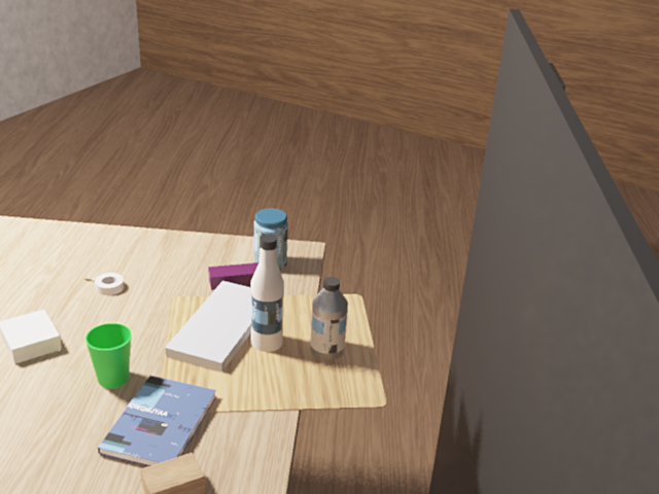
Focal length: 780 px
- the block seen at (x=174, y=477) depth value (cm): 116
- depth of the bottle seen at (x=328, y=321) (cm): 142
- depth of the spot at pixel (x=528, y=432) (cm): 110
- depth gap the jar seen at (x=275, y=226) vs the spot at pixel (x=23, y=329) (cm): 22
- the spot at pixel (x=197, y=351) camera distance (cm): 144
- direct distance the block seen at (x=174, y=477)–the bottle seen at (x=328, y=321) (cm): 40
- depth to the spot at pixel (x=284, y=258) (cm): 172
